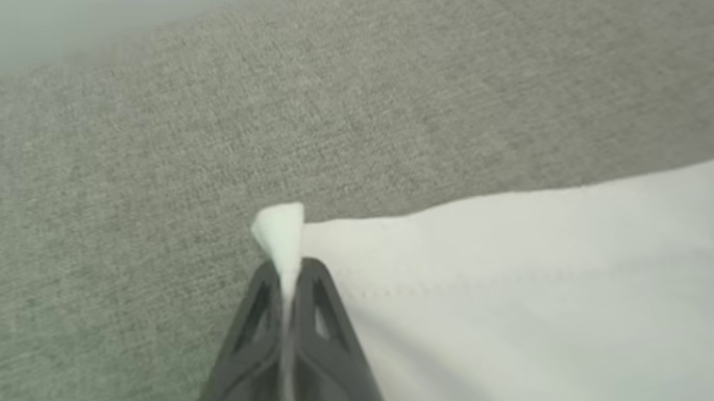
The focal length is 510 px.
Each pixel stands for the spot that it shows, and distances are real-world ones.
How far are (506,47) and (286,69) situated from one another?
0.185ft

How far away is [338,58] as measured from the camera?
13.5 centimetres

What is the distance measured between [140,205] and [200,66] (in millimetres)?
43

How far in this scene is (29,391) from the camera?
83 millimetres

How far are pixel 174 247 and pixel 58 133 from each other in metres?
0.05

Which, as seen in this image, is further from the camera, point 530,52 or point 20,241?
point 530,52

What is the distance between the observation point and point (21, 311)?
9.1 centimetres

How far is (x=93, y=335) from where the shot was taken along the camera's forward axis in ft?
0.29

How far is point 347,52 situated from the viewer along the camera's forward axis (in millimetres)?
137

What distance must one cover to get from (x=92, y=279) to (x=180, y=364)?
0.087ft

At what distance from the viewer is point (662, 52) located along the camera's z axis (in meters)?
0.14

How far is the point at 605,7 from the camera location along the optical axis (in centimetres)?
15.3

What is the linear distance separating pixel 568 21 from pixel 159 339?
13.1 centimetres

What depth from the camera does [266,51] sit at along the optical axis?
0.443ft

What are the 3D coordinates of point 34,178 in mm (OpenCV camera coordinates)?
(-74, -6, 109)

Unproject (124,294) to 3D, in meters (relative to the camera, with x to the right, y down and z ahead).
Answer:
(-0.046, 0.018, 0.095)

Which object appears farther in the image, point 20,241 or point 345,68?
point 345,68

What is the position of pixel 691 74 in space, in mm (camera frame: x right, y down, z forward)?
(82, -31, 141)

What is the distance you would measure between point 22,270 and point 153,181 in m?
0.03

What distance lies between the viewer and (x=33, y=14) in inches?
8.22
